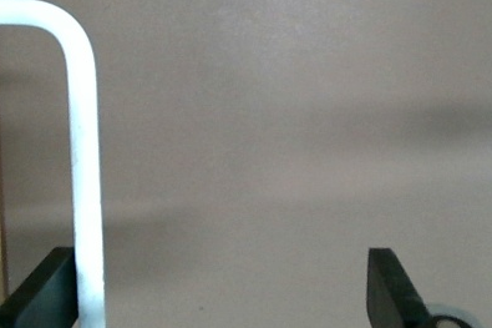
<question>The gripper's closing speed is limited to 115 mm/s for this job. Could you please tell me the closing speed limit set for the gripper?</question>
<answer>115 mm/s</answer>
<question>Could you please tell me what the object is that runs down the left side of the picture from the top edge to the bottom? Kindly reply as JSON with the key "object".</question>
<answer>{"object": "curved white bar, possibly a handle"}</answer>
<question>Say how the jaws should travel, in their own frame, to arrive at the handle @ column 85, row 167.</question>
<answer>Left: 3.4 cm, up: 4.8 cm, back: 3.7 cm.</answer>
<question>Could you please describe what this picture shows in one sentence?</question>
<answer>A close-up view shows a curved white bar on the left in front of a plain greyish-beige surface, with the dark tips of a gripper at the bottom left and bottom right.</answer>
